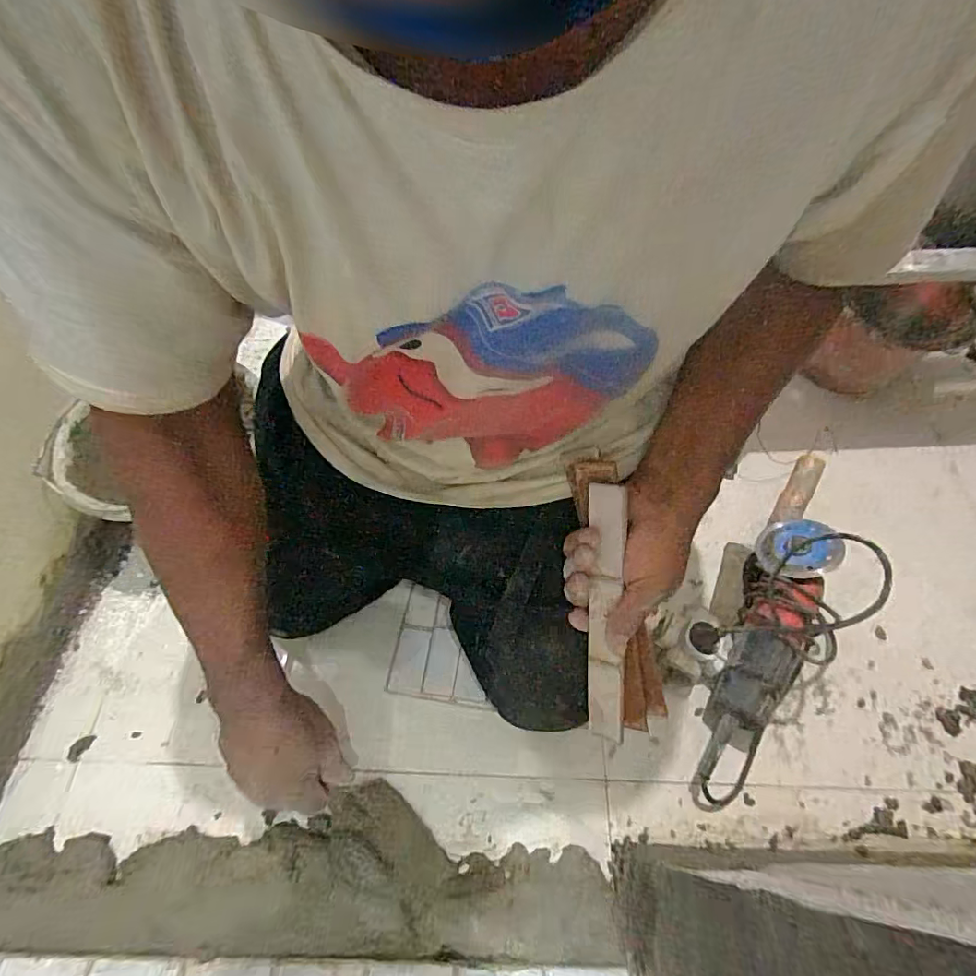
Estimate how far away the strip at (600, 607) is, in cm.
44.4
